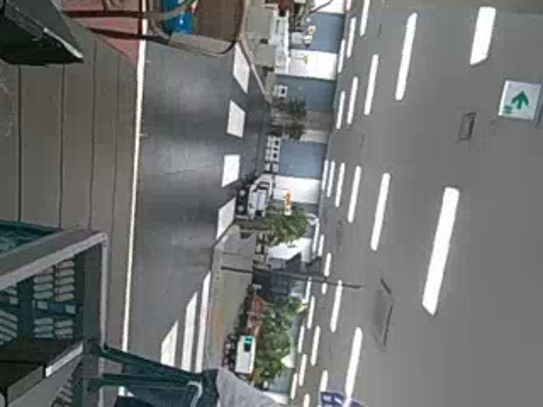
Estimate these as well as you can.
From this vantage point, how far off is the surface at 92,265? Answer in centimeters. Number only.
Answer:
32.1
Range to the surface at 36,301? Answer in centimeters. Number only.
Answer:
32.0
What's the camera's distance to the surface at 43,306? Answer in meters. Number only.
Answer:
0.321
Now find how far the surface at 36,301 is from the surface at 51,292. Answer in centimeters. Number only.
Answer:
1.6
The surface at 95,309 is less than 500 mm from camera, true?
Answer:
Yes
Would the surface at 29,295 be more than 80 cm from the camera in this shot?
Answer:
No
